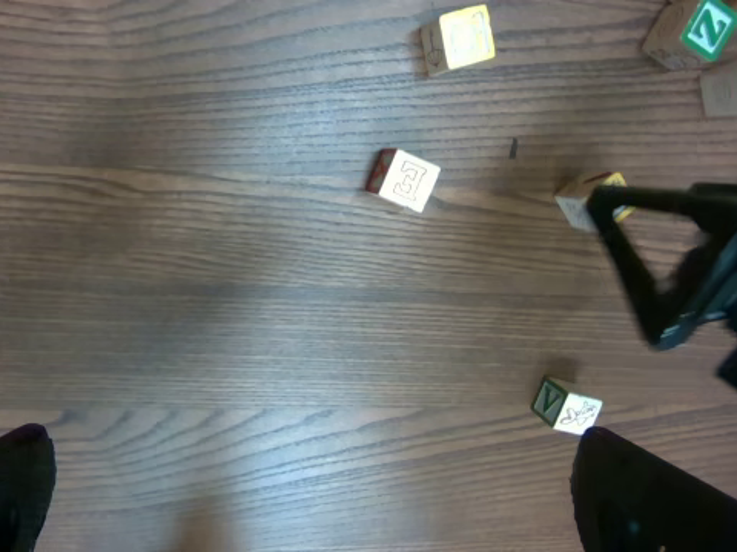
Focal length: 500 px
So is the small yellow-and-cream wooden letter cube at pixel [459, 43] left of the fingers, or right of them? right
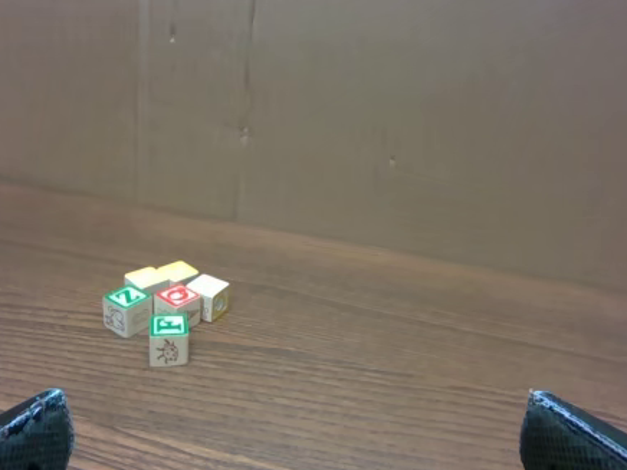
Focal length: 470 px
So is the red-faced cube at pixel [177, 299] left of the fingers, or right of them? left
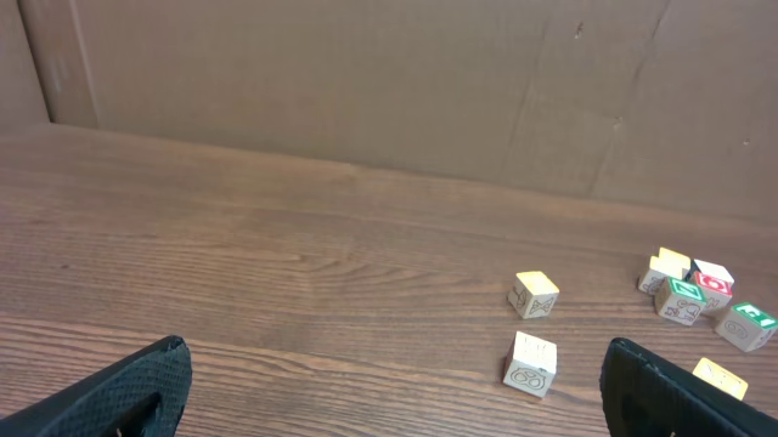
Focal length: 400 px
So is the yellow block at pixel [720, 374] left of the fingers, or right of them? right
